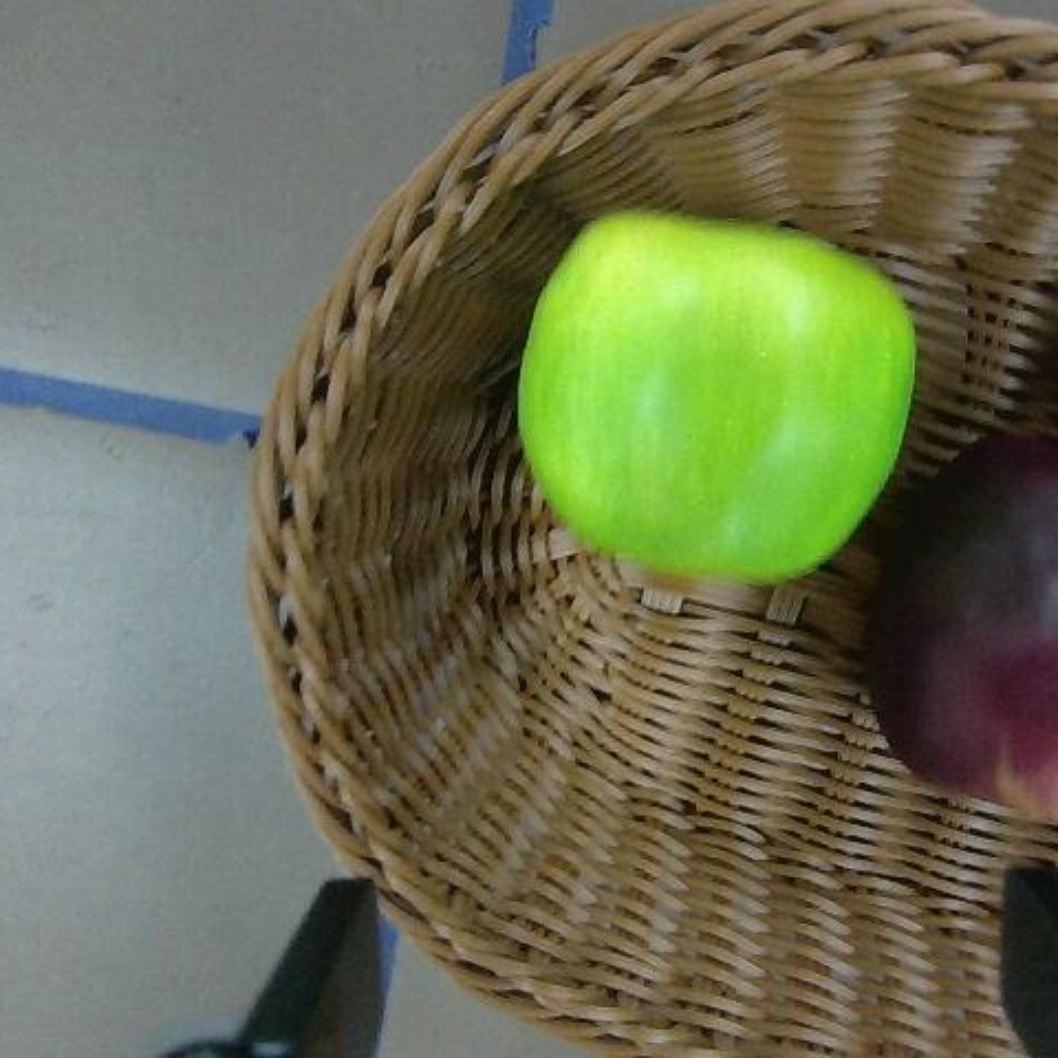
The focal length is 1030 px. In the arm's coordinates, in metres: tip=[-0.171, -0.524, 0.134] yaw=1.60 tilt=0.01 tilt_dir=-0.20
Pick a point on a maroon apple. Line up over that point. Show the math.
Maroon apple: at (1056, 640)
Where the gripper would land: (654, 686)
Offset right in the image ≈ 0.080 m
Offset up in the image ≈ 0.027 m
Image right, in the arm's axes = (cos(yaw), sin(yaw)) = (cos(1.60), sin(1.60)) = (-0.029, 1.000)
Image up, in the arm's axes = (-sin(yaw), cos(yaw)) = (-1.000, -0.029)
Move = offset right × image right + offset up × image up = 0.080 × (-0.029, 1.000) + 0.027 × (-1.000, -0.029) = (-0.029, 0.079) m
Goal = tip + move = (-0.171, -0.524) + (-0.029, 0.079) = (-0.200, -0.445) m
Distance to move = √((-0.029)² + 0.079²) = 0.084 m
Lined up before the move (within 0.02 m)? 0.084 ≥ 0.02, so no
